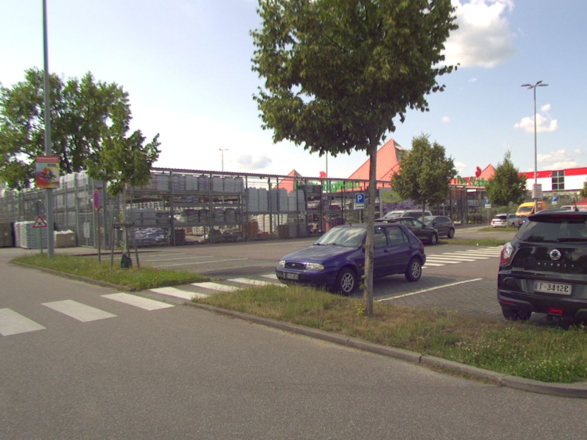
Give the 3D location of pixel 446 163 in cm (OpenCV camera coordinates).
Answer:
(863, -311, 2493)

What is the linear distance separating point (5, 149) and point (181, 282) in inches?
2443

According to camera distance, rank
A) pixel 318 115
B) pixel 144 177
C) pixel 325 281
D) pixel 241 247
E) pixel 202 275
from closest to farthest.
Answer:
pixel 318 115 < pixel 325 281 < pixel 144 177 < pixel 202 275 < pixel 241 247

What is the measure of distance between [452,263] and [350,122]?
9770 millimetres

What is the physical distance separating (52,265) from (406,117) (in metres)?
14.0

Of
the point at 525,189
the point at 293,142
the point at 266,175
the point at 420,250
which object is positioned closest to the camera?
the point at 293,142

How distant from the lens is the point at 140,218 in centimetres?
2807

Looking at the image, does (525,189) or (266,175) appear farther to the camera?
(525,189)

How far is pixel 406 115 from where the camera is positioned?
647cm

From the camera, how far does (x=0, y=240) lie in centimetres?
3192

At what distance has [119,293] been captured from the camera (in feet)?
33.1

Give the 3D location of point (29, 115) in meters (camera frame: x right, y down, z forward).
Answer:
(-35.16, -13.70, 64.96)

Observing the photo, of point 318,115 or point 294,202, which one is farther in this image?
point 294,202

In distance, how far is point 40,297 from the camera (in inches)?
401

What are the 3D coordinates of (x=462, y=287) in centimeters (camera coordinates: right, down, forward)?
(362, 141, 946)

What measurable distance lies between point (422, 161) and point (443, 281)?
1594 centimetres

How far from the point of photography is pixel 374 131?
6.42m

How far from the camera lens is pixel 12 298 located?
10112 millimetres

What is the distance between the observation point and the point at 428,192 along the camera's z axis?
24081mm

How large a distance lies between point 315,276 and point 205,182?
23.1 metres

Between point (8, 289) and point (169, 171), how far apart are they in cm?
1811

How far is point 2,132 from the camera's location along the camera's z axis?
211 ft

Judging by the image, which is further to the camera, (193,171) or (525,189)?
(525,189)
